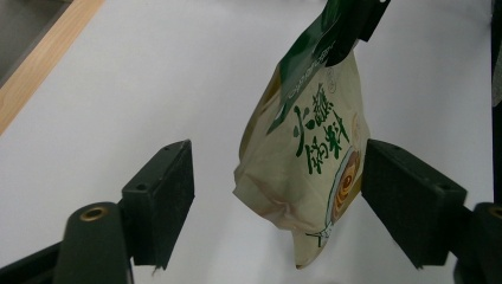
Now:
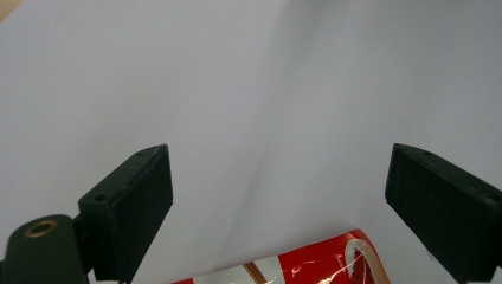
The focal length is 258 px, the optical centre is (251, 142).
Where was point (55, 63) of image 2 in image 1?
[47, 153]
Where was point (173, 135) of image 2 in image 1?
hidden
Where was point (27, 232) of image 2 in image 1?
on the gripper
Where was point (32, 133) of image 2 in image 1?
[30, 224]
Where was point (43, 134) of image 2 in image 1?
[40, 225]
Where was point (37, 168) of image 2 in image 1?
hidden
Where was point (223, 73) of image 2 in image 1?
[199, 148]
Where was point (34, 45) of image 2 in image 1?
[28, 138]
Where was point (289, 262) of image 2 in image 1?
out of view
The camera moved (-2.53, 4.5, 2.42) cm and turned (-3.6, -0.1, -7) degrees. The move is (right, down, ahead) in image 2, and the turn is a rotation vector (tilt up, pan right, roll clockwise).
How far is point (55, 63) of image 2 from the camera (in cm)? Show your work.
Same point in image 1: (47, 153)
Lens distortion: small
Without the rotation = (47, 153) rotated by (3.6, 0.1, 7) degrees = (48, 112)
Shift in y = 112 - 63 = 49 px
Pixels from centre = 112 - 142 = -30 px
Depth = (focal length · move down - pixels from centre · move ahead) / shift = (258 · 4.5 - (-30) · 2.42) / 49 = (1161 - (-72.6)) / 49 = 1233.6 / 49 = 25.2 cm
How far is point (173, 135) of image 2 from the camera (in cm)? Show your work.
Same point in image 1: hidden, so can't triangulate
Estimated depth ≈ 21.1 cm
